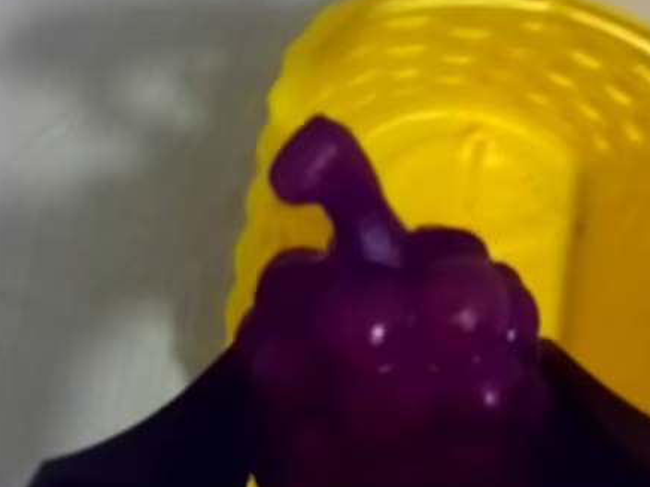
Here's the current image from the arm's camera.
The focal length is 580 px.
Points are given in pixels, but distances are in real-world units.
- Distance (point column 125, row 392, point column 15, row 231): 11.0 cm
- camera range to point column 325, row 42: 18.7 cm
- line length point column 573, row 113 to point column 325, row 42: 14.1 cm
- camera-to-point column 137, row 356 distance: 28.9 cm
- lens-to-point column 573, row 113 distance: 25.9 cm
